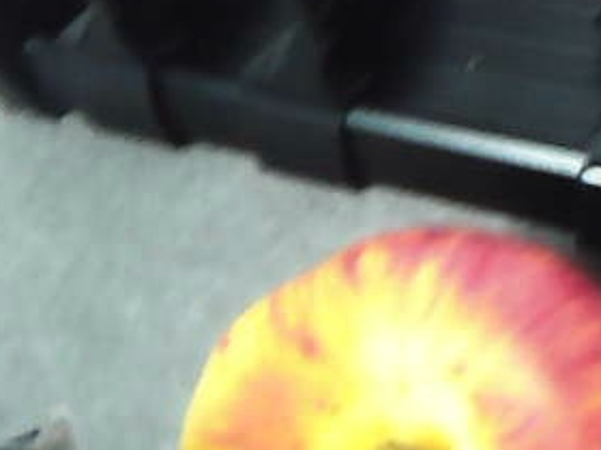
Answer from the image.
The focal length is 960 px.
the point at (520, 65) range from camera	202 mm
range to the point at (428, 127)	181 mm
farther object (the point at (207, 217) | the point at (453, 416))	The point at (207, 217)
